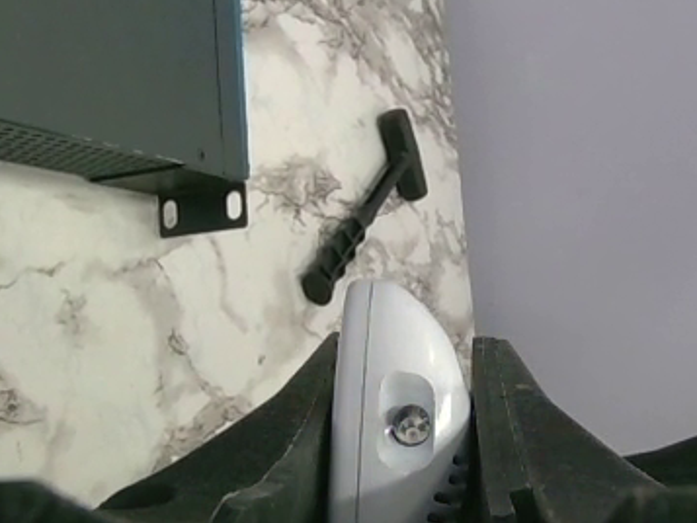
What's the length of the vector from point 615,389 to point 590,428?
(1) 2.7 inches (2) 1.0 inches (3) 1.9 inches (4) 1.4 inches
3
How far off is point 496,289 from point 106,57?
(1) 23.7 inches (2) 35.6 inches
1
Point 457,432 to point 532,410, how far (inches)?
0.4 inches
